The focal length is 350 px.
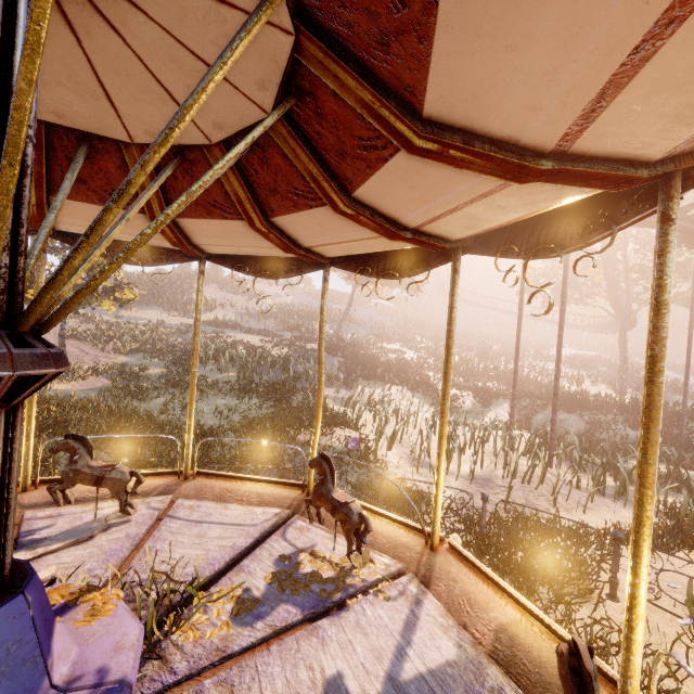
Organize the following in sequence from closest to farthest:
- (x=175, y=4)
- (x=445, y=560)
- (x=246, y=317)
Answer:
(x=175, y=4) < (x=445, y=560) < (x=246, y=317)

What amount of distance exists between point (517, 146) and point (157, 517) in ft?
17.1

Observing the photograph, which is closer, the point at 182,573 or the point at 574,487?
the point at 182,573

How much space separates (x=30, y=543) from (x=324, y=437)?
7394 millimetres

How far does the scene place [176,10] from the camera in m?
1.89

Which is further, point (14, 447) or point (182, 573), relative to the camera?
point (182, 573)

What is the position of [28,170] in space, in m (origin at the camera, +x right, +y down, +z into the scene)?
(-1.53, -0.85, 1.67)

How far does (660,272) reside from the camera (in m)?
2.11

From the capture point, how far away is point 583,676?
1501mm

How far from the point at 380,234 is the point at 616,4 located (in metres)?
2.27

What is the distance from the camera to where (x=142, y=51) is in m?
2.21

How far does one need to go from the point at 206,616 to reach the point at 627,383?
34707mm

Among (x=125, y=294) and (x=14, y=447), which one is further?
(x=125, y=294)

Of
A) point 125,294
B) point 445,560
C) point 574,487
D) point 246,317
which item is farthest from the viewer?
point 246,317

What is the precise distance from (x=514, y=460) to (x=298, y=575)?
9191mm

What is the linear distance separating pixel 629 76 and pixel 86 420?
12.1 m

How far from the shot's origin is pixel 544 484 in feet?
31.5

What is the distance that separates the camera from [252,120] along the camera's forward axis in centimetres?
254

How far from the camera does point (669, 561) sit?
256 inches

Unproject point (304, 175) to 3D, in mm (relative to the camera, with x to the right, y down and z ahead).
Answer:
(-342, -1372, 2770)

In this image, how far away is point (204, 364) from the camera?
18.9 meters

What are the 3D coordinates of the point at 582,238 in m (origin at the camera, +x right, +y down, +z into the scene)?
(1.91, -0.88, 2.80)

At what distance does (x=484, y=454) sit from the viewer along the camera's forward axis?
1104 centimetres
